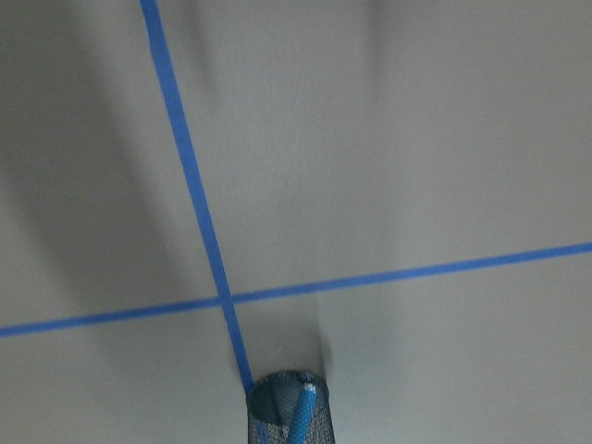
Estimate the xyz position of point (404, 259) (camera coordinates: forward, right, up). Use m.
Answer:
(0.344, 0.087, -0.031)

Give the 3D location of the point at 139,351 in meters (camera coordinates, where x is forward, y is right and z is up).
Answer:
(0.378, -0.139, -0.116)

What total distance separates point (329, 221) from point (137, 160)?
14.0 centimetres

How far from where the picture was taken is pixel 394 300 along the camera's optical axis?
0.369 metres

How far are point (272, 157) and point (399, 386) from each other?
28.7cm

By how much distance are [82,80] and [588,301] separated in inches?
17.49

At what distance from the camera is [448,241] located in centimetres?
33.8

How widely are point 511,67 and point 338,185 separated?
5.16 inches

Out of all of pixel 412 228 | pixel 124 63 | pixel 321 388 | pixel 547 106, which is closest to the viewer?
pixel 124 63

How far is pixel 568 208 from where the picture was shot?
0.329m

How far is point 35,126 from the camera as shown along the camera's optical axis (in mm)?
262

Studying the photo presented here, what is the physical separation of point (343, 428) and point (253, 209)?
0.299 metres

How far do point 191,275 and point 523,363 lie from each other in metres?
0.343

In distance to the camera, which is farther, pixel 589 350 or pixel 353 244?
pixel 589 350

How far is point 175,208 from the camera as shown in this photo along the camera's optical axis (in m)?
0.301

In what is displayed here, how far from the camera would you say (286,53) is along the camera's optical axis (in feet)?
0.823

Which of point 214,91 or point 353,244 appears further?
point 353,244

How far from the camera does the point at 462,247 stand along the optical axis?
34.2cm

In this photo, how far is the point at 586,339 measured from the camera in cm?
41.8

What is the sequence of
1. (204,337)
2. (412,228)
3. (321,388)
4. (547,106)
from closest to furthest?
(547,106) → (412,228) → (204,337) → (321,388)

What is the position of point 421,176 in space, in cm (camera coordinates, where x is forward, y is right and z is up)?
(30.3, 8.9, 3.1)

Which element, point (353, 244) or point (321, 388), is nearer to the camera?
point (353, 244)

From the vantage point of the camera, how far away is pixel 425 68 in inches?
10.33
